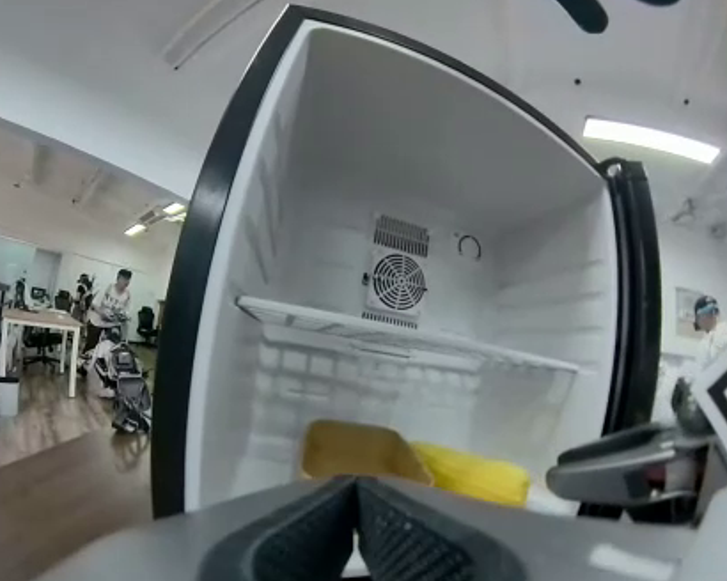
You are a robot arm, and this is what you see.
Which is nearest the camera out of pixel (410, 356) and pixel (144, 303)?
pixel (410, 356)
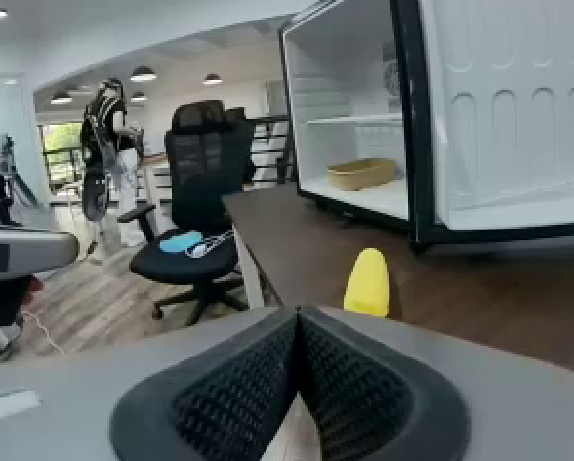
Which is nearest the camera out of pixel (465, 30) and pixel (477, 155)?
pixel (465, 30)
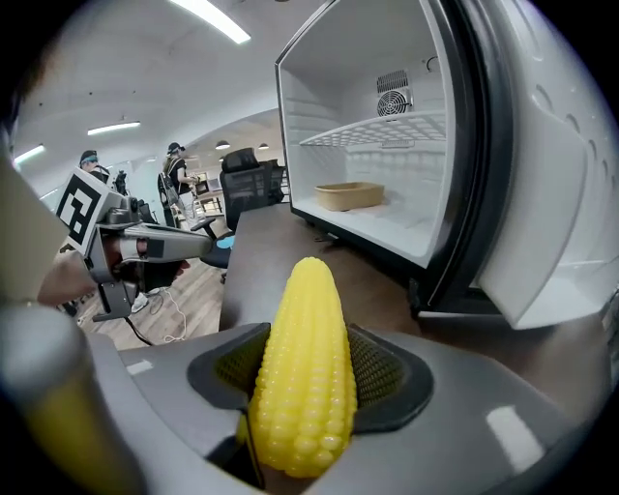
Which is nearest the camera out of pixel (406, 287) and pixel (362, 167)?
pixel (406, 287)
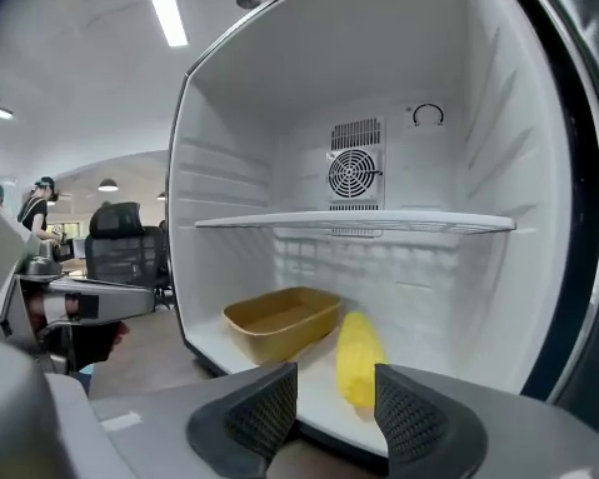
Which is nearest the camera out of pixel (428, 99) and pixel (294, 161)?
pixel (428, 99)
